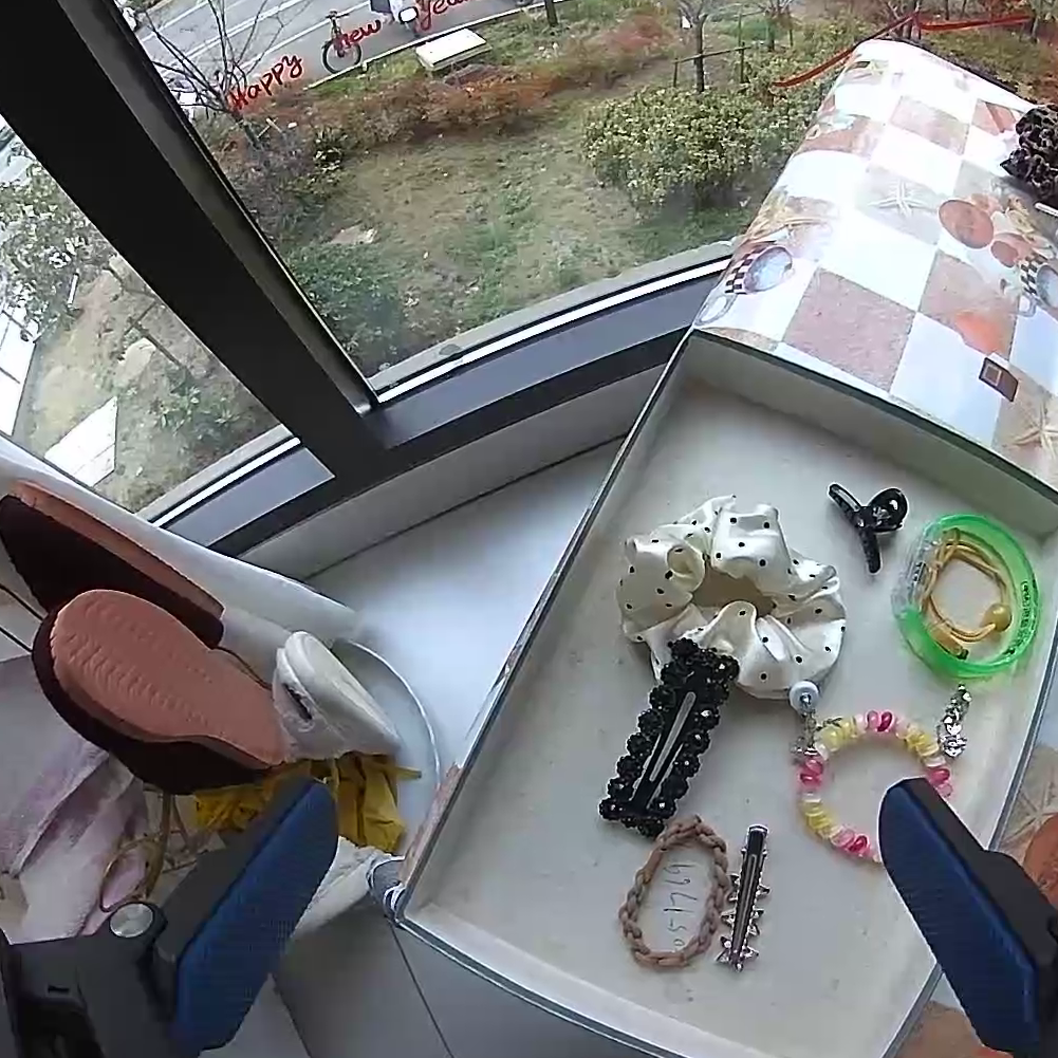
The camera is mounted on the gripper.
Estimate the black beaded clip at pixel [672, 732]'s real width, not how big it looks in the image.
0.028 metres
How long is the black beaded clip at pixel [672, 732] please?
0.079 metres
